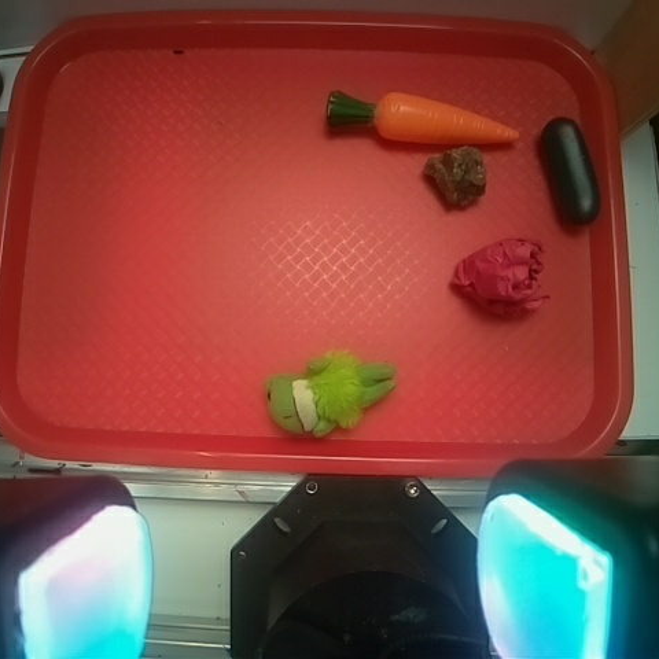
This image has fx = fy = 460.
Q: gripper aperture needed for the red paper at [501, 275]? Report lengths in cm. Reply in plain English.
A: The width of the red paper at [501, 275] is 5.2 cm.
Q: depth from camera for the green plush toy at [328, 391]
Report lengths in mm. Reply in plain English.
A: The range from the camera to the green plush toy at [328, 391] is 255 mm.
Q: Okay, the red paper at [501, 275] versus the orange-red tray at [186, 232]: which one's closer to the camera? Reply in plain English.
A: The nearer to the camera, of the red paper at [501, 275] and the orange-red tray at [186, 232], is the red paper.
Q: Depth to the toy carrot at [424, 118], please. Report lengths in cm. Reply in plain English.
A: The distance between the lens and the toy carrot at [424, 118] is 28.5 cm.
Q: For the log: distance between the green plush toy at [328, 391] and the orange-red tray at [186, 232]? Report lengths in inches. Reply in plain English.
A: The actual distance between the green plush toy at [328, 391] and the orange-red tray at [186, 232] is close to 5.6 in.
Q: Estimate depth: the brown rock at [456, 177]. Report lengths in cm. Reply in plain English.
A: From the viewpoint of this photo, the brown rock at [456, 177] is 27.4 cm away.
